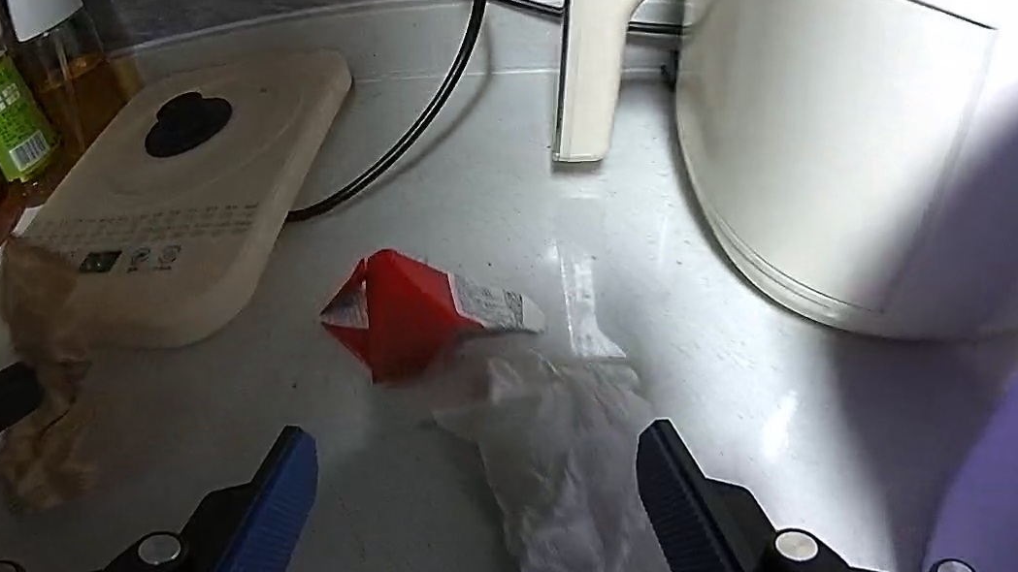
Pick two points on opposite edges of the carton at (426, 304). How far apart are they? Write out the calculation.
Real size ≈ 3.9 cm
Edge pixels: (408, 256), (446, 358)
Size in the image = sqrt((446 - 408)^2 + (358 - 256)^2) = 109 px
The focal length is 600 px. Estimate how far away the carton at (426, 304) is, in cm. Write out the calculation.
Depth = focal length * real size / size in the image = 600 * 3.9 / 109 = 21.5 cm
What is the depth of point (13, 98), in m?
0.29
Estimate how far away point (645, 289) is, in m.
0.23
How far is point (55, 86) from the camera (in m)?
0.32
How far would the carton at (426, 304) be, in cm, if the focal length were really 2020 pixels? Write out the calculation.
Depth = focal length * real size / size in the image = 2020 * 3.9 / 109 = 72.3 cm
